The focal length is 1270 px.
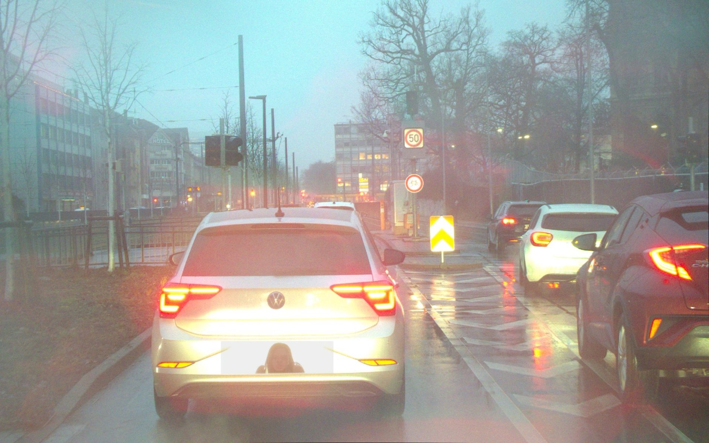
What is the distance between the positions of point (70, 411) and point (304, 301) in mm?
2032

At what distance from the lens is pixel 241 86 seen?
7.77m

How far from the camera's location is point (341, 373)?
25.7 ft

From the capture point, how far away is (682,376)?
8266 millimetres

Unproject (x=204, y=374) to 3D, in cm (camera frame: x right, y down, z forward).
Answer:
(-92, 97, 784)

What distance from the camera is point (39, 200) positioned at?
7.22m

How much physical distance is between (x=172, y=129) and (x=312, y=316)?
4.79 ft

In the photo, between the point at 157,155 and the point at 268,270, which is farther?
the point at 268,270

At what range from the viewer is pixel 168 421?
7.70m

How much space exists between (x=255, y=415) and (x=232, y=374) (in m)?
0.29

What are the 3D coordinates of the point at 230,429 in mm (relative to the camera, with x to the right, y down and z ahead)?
(-745, 1291, 7759)

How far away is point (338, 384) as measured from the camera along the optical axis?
7.82 m

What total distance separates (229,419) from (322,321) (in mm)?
830

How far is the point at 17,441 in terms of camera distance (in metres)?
7.19

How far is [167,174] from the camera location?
7.53 meters

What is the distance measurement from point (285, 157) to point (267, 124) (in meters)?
0.23

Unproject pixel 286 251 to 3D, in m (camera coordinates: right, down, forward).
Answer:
(-0.41, 0.22, 7.91)

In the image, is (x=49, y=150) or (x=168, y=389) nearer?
(x=49, y=150)

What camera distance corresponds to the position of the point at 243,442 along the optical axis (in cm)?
770

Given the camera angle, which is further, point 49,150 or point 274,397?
point 274,397

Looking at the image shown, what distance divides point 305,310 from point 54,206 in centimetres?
166
